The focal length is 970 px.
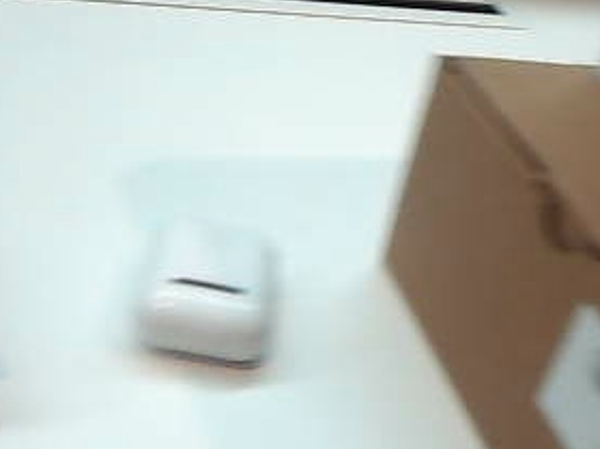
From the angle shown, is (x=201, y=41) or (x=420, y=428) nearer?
(x=420, y=428)

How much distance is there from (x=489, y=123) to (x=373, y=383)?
92 mm

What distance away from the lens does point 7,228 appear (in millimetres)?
340

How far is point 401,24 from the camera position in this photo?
0.540 metres

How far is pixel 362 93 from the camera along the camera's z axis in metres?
0.468

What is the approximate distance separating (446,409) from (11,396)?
0.430 ft

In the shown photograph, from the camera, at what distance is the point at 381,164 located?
0.423 meters

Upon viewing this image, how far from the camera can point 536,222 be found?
0.271 metres

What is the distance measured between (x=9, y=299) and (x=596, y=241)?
180 millimetres

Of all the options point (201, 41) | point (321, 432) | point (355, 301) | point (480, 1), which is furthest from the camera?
point (480, 1)

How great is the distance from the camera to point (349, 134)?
17.18 inches

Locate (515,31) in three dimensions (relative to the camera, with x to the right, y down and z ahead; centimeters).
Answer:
(12.7, -11.5, 57.0)

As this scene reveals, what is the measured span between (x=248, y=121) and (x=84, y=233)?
0.106 meters

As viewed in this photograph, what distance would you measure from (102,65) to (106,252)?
12.4 cm

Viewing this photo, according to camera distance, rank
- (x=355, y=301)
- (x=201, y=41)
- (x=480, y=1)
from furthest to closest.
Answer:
(x=480, y=1)
(x=201, y=41)
(x=355, y=301)

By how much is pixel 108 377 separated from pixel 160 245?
0.045 m

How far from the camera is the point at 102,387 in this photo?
29.4 centimetres

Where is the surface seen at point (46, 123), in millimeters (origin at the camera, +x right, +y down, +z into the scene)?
(-97, -39, 393)

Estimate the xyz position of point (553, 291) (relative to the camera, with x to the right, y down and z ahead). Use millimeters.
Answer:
(70, 19, 265)

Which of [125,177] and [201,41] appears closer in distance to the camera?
[125,177]

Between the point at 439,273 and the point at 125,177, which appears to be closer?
the point at 439,273

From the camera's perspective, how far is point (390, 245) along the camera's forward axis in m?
0.360

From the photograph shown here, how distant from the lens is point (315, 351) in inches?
12.73
